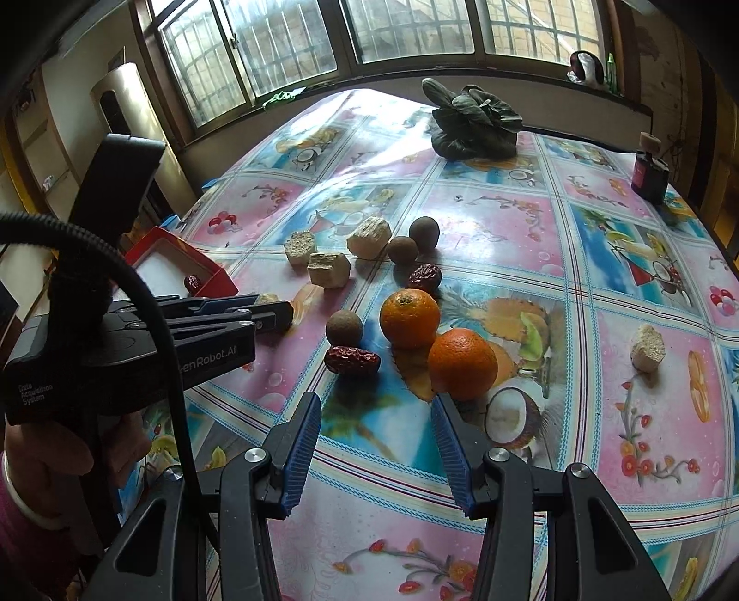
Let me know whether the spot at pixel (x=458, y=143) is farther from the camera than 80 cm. No
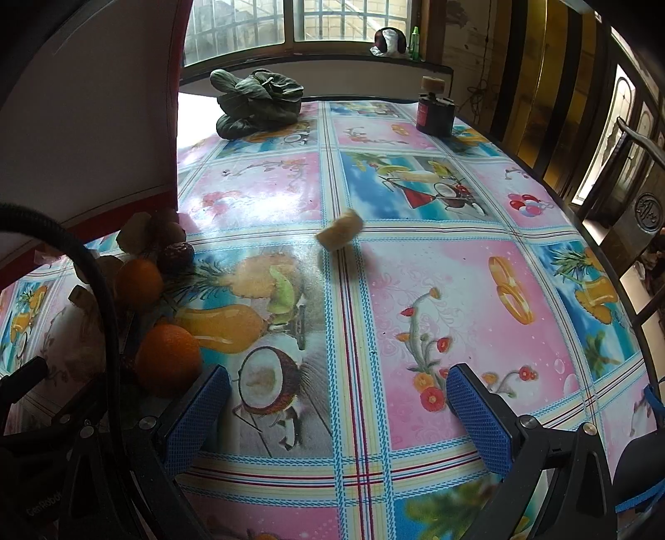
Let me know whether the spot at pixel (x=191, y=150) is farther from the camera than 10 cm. Yes
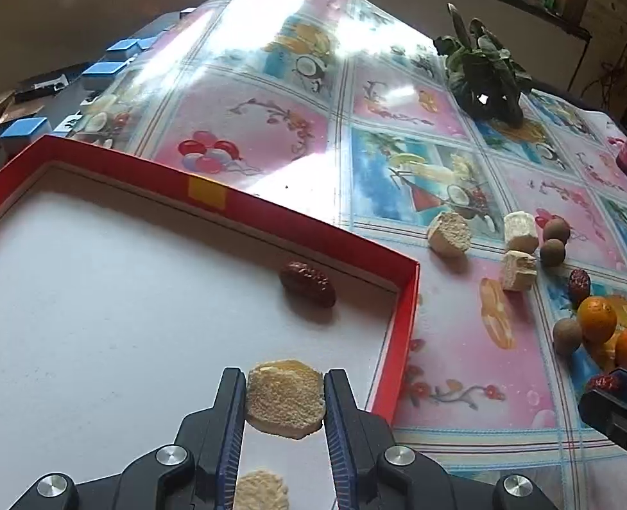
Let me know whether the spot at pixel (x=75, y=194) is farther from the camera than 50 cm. No
